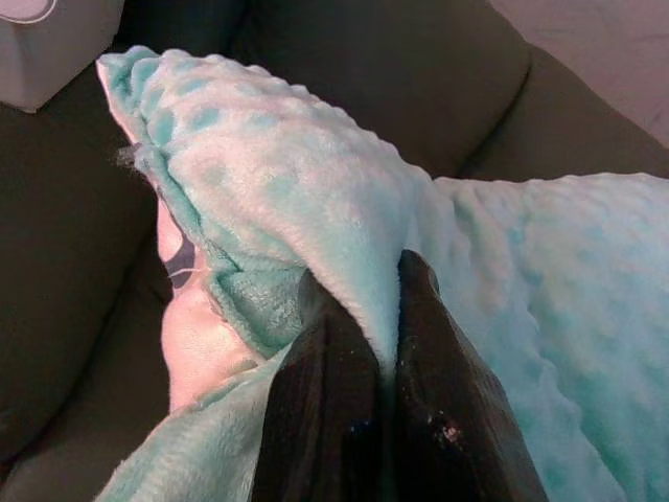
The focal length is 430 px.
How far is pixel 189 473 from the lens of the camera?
0.068 meters

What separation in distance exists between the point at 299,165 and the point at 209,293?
1.62 inches

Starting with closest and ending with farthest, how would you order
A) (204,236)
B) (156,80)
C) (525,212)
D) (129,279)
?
(204,236), (156,80), (525,212), (129,279)

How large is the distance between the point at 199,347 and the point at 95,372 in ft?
1.208

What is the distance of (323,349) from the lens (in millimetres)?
66

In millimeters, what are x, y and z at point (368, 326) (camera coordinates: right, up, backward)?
(4, -12, -70)

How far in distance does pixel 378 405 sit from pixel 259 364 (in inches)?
1.75

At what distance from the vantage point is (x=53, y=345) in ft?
1.178

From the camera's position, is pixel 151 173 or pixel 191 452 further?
pixel 151 173

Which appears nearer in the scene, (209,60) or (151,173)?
(151,173)

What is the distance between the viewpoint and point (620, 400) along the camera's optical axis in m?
0.123

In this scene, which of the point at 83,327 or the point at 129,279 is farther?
the point at 129,279

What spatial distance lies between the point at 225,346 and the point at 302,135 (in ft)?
0.190

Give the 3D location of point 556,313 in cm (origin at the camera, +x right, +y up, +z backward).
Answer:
(7.2, -2.0, -14.3)

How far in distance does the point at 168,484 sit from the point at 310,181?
63mm

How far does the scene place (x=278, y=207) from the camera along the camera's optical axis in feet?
0.305

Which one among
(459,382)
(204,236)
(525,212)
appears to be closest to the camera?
(459,382)

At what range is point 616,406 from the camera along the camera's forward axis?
122 millimetres

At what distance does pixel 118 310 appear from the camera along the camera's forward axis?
459mm

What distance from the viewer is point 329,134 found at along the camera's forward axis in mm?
111

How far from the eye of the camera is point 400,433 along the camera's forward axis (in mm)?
63

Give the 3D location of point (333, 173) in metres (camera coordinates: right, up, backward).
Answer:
(-0.002, 0.019, -0.096)

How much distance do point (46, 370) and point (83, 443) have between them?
7.4 cm
